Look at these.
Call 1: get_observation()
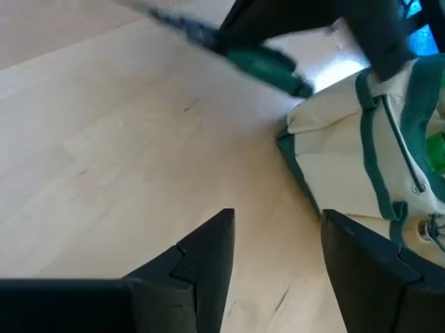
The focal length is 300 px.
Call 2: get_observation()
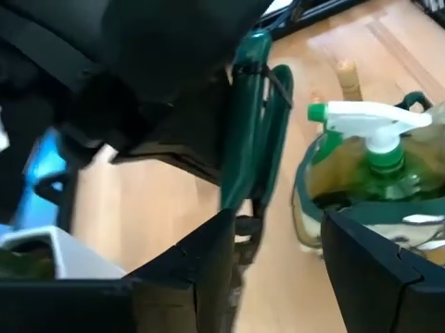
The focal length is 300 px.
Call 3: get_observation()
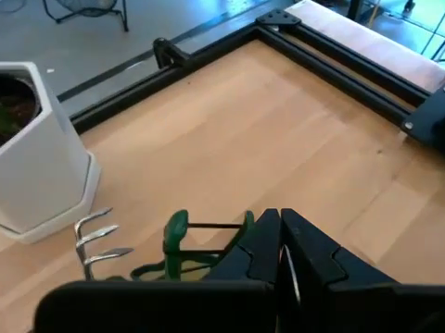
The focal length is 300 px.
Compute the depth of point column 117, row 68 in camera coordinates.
74.2 inches
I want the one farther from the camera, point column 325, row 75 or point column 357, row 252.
Point column 325, row 75
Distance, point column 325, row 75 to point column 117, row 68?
66.5 inches
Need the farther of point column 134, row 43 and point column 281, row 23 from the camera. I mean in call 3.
Point column 134, row 43
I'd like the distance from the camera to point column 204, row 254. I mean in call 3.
12.5 inches
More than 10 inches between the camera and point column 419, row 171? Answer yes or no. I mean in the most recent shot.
Yes
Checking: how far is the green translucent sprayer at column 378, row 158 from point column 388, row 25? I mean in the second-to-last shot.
16.0 inches
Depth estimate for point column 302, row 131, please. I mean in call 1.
10.6 inches
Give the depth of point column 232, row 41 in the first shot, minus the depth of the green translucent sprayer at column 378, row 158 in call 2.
-1.4 inches
